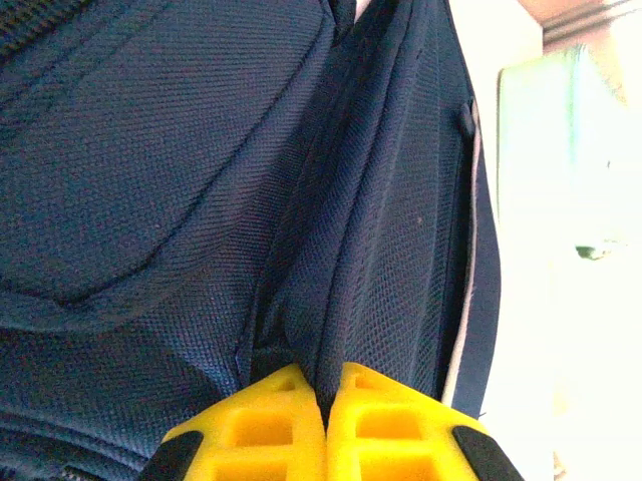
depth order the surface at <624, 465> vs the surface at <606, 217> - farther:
surface at <624, 465>
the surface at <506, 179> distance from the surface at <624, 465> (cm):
49.0
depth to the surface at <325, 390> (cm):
7.6
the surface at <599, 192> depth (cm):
45.9
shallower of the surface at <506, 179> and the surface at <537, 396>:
surface at <506, 179>
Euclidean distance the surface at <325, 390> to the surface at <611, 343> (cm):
70.0
